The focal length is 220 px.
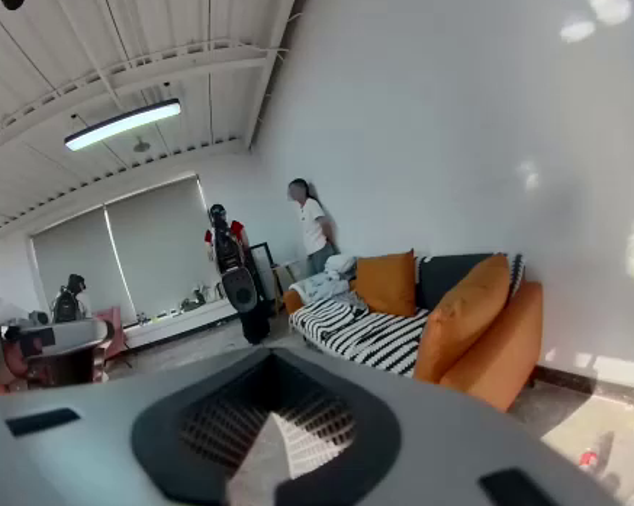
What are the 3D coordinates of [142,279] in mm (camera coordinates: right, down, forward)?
(-2490, 418, 2601)

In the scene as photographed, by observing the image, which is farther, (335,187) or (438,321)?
(335,187)

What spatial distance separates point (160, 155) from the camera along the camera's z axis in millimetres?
2500

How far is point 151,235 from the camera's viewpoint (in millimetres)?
2682

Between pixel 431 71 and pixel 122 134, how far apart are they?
9.422 ft

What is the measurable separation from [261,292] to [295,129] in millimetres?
1910

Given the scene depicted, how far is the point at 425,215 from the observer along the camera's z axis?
1151mm

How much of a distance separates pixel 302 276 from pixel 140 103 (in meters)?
2.558

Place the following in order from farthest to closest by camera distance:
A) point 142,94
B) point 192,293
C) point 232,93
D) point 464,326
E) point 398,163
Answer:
point 192,293 → point 232,93 → point 142,94 → point 398,163 → point 464,326

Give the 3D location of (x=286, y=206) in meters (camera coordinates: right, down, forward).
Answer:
(-0.389, -0.608, 2.838)

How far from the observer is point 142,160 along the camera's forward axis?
7.765 feet

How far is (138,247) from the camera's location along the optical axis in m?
2.590

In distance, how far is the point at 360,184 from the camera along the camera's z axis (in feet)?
4.947

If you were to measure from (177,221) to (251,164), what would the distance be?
1439 mm

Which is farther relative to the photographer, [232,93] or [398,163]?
[232,93]

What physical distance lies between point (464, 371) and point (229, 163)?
3.497 metres

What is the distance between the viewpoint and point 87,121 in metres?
1.212

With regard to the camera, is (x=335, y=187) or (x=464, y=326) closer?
(x=464, y=326)

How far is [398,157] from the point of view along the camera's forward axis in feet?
3.793

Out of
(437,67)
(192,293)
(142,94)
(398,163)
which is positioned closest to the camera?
(437,67)

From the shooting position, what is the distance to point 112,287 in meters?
2.382

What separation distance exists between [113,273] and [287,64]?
3.491 meters

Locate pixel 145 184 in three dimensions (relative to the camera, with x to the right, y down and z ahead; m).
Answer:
(-2.489, -1.002, 2.569)
